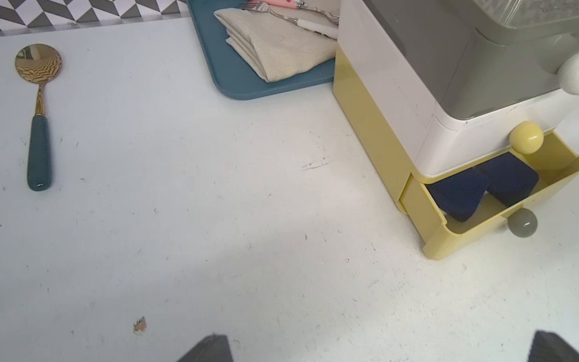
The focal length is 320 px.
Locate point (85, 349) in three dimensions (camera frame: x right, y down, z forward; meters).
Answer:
(-0.150, 0.121, 0.296)

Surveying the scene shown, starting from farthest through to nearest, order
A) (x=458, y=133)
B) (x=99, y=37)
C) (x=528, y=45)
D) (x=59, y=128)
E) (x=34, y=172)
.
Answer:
1. (x=99, y=37)
2. (x=59, y=128)
3. (x=34, y=172)
4. (x=458, y=133)
5. (x=528, y=45)

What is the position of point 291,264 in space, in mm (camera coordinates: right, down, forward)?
(7, 75, 317)

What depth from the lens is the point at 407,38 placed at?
23.2 cm

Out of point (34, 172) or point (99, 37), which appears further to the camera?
point (99, 37)

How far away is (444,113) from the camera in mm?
218

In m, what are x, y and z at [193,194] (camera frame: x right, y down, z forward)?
(-0.091, 0.012, 0.356)

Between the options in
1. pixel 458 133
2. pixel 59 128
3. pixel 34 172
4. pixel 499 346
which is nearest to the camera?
pixel 458 133

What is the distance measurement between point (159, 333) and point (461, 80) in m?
0.30

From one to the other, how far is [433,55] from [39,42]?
19.47 inches

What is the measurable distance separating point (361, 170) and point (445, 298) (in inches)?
6.11

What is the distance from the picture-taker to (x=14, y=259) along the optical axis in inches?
13.19

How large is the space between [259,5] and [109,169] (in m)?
0.29

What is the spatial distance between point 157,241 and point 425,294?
0.26m

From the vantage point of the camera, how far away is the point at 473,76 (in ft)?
0.60

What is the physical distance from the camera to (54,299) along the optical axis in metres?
0.32

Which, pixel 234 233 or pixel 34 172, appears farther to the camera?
pixel 34 172

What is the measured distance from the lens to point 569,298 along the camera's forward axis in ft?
0.93

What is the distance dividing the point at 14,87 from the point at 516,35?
513mm

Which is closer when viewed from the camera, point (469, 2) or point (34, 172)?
point (469, 2)

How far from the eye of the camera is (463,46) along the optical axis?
0.18 m

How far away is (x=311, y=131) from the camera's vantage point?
39.3 cm

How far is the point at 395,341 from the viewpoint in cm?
27.9
